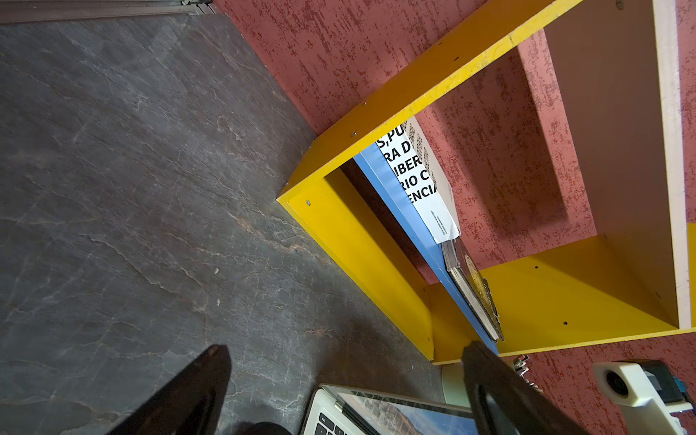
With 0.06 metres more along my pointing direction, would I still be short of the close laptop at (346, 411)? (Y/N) Y
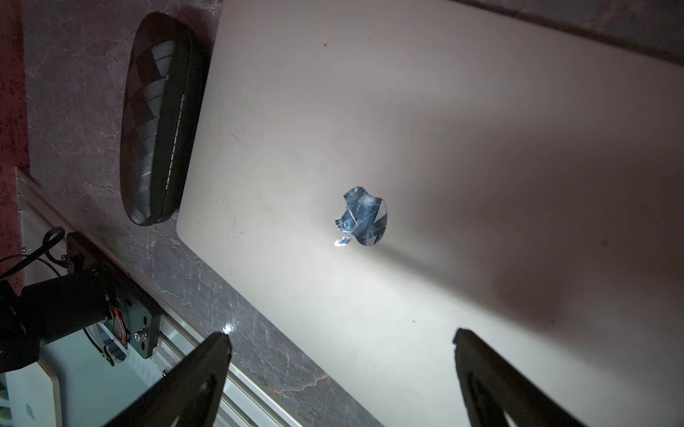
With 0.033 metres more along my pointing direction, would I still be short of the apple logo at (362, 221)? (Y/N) Y
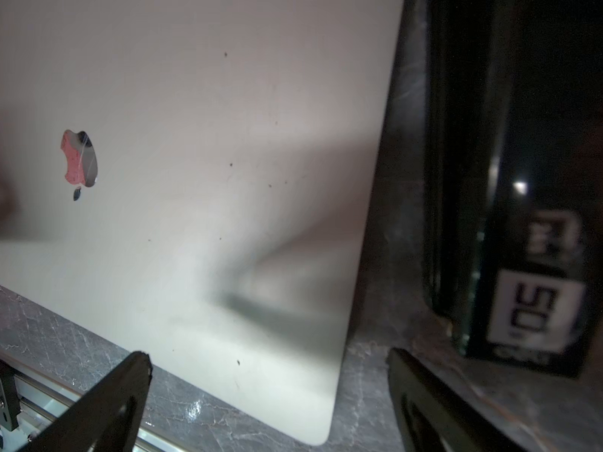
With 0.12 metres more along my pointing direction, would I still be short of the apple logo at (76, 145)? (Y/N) N
